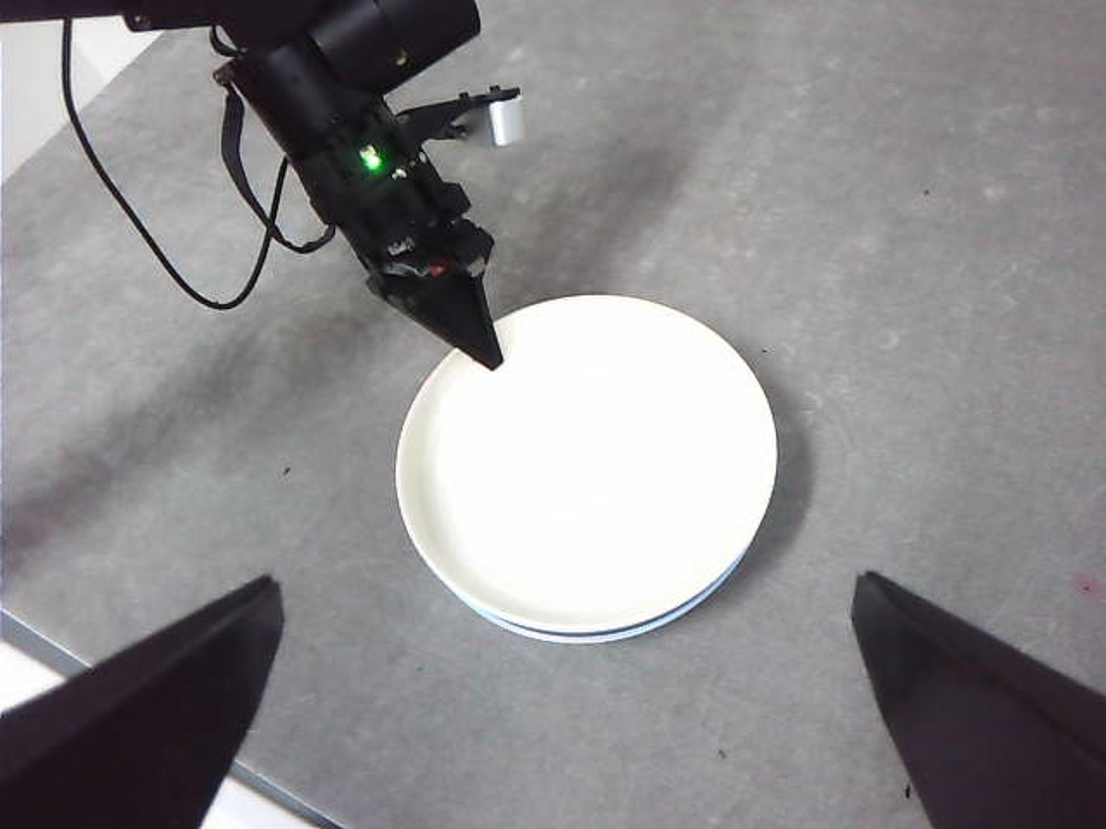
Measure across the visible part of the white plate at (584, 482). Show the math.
Actual size ≈ 20.3 cm
Opposite edges: (432, 569), (742, 363)
Size in pixels = √((742 − 432)² + (569 − 363)²) = 372 px
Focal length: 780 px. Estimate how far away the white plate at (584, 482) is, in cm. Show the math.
Distance from the camera = focal length × actual size / size in pixels = 780 × 20.3 / 372 = 42.6 cm
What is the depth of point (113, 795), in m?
0.084
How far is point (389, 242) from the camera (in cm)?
40.2
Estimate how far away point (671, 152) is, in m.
0.598
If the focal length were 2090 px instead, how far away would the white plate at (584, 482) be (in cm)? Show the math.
Distance from the camera = focal length × actual size / size in pixels = 2090 × 20.3 / 372 = 114.1 cm
